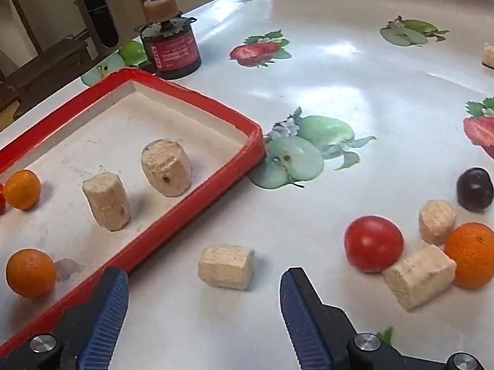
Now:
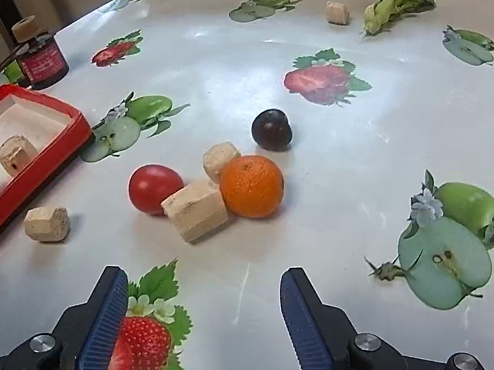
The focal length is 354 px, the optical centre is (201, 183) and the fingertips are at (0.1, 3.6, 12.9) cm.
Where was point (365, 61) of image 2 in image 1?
out of view
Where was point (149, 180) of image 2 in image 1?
[372, 236]
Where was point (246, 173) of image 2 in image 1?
[482, 247]
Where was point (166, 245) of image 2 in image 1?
[379, 308]
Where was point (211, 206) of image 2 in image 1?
[446, 277]
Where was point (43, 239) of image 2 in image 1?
[222, 285]
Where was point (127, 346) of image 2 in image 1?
out of view
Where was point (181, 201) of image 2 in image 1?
[421, 270]
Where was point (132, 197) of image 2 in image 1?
[349, 253]
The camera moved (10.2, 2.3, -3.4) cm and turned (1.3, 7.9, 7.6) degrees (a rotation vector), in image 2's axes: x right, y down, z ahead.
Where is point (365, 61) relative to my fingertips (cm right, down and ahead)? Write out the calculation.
In image 1: out of view, so can't triangulate
Depth by eye ~ 28.9 cm
Right of the camera ~ 15.2 cm
Down from the camera ~ -11.3 cm
Offset = (right, down, depth) - fingertips = (15.2, -11.3, 28.9) - (0.1, 3.6, 12.9) = (15.1, -14.9, 16.0) cm
If I closed now, would that point be between the fingertips? no
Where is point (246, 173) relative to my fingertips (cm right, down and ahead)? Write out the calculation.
In image 1: (482, 247)
Lens distortion: too large to triangulate
Depth by eye ~ 19.1 cm
Right of the camera = (x - centre x) * depth / focal length = (246 - 201) * 19.1 / 354 = 2.4 cm
Down from the camera = (y - centre y) * depth / focal length = (173 - 183) * 19.1 / 354 = -0.5 cm
Offset = (right, down, depth) - fingertips = (2.4, -0.5, 19.1) - (0.1, 3.6, 12.9) = (2.3, -4.1, 6.2) cm
If I closed now, would that point be between the fingertips? no
